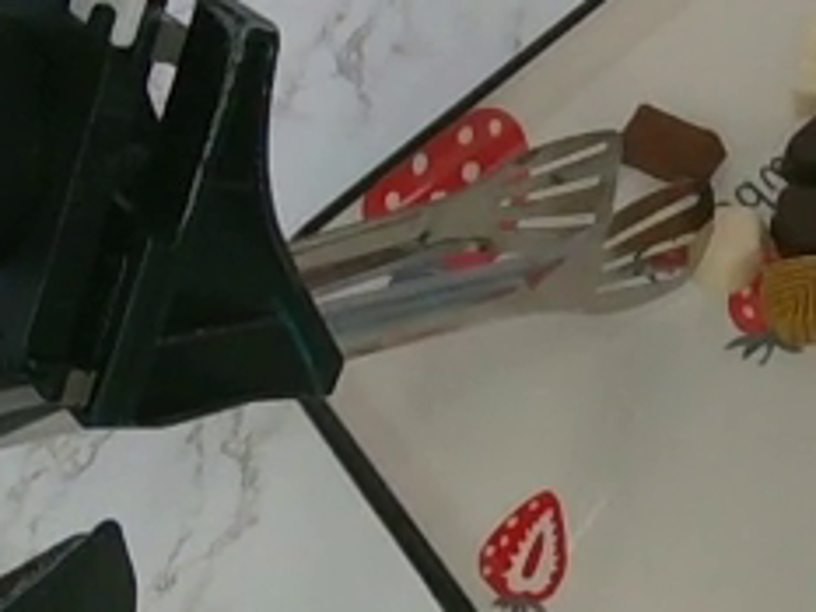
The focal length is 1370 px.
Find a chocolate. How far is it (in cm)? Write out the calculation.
Location: (674, 148)
Edges: (624, 129), (717, 169)
Span in the image = sqrt((717 - 624)^2 + (169 - 129)^2) = 101 px
Real span: about 3.7 cm
Distance = focal length * real span / span in the image = 1370 * 3.7 / 101 = 50.2 cm
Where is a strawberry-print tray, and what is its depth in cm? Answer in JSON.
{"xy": [656, 505], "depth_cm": 45.3}
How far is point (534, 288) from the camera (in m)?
0.424
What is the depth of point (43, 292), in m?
0.294
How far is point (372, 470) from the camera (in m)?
0.476
